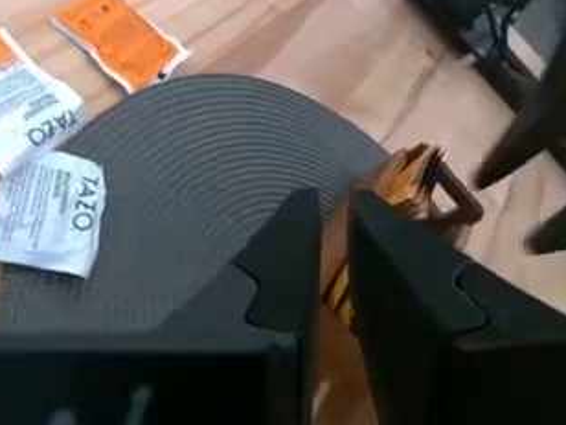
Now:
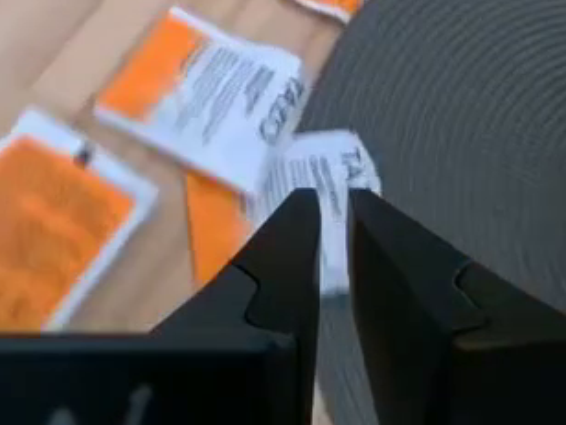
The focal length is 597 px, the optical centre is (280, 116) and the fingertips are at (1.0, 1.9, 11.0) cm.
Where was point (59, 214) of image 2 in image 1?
out of view
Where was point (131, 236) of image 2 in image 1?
out of view
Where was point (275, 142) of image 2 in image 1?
[36, 148]
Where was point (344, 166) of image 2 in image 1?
[82, 185]
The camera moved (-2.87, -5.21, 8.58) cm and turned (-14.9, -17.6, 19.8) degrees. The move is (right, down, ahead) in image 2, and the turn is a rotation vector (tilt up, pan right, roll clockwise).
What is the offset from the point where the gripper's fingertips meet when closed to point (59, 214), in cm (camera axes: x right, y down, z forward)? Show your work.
In image 1: out of view, so can't triangulate
Estimated depth ≈ 22.0 cm
Right of the camera = (x − centre x) × depth ÷ focal length = (59 − 280) × 22.0 ÷ 597 = -8.1 cm
Down from the camera = (y − centre y) × depth ÷ focal length = (214 − 116) × 22.0 ÷ 597 = 3.6 cm
Offset = (right, down, depth) − fingertips = (-8.1, 3.6, 22.0) − (1.0, 1.9, 11.0) = (-9.1, 1.7, 11.0) cm
Between the fingers? no
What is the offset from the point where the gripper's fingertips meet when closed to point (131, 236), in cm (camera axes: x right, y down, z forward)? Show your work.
In image 1: out of view, so can't triangulate
Estimated depth ≈ 22.7 cm
Right of the camera = (x − centre x) × depth ÷ focal length = (131 − 280) × 22.7 ÷ 597 = -5.7 cm
Down from the camera = (y − centre y) × depth ÷ focal length = (236 − 116) × 22.7 ÷ 597 = 4.6 cm
Offset = (right, down, depth) − fingertips = (-5.7, 4.6, 22.7) − (1.0, 1.9, 11.0) = (-6.7, 2.7, 11.7) cm
Between the fingers? no
